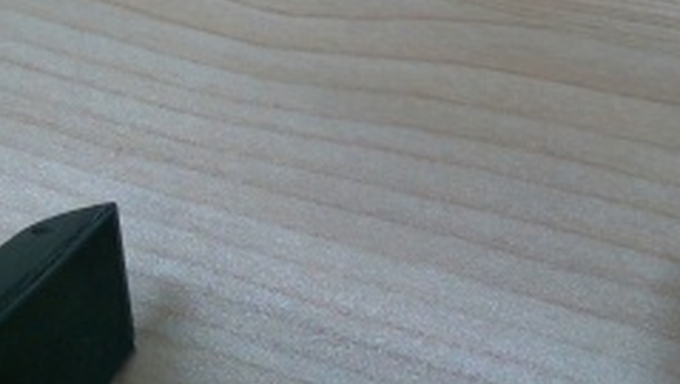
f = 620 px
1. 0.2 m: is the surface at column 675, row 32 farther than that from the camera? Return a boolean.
false
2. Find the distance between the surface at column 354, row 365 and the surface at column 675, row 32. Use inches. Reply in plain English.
The estimated distance from the surface at column 675, row 32 to the surface at column 354, row 365 is 3.5 in.
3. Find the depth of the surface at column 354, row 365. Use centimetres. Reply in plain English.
Seen from the camera, the surface at column 354, row 365 lies at a depth of 9.5 cm.
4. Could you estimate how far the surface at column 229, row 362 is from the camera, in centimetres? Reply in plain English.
From where the picture was taken, the surface at column 229, row 362 is about 9.6 cm away.
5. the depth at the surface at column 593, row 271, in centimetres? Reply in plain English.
The surface at column 593, row 271 has a depth from the camera of 9.9 cm.
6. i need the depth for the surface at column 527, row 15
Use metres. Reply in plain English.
Seen from the camera, the surface at column 527, row 15 lies at a depth of 0.121 m.
